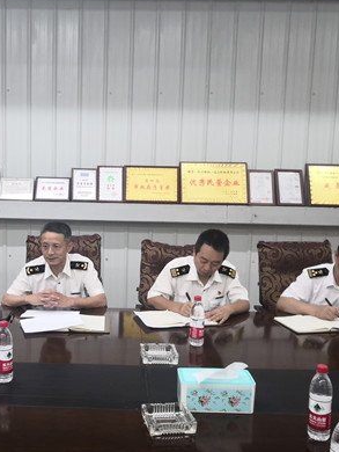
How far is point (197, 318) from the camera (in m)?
2.514
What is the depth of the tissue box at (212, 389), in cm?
185.0
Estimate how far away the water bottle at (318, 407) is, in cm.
161.2
